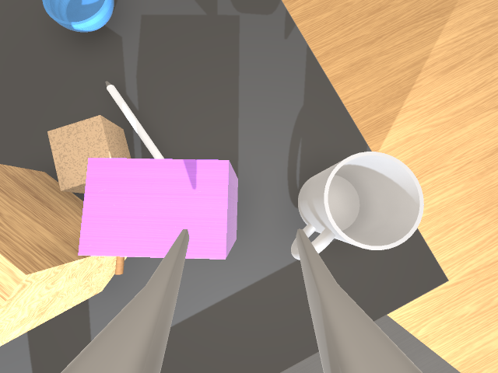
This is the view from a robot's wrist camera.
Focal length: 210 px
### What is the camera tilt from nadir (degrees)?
6 degrees.

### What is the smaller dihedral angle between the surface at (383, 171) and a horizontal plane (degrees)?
90 degrees.

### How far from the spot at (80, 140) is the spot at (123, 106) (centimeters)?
6.5 cm.

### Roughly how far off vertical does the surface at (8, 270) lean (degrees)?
90 degrees.

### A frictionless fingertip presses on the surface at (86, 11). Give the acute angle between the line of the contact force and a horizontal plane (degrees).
90 degrees.

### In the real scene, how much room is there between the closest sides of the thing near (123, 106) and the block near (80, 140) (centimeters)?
1.3 cm.

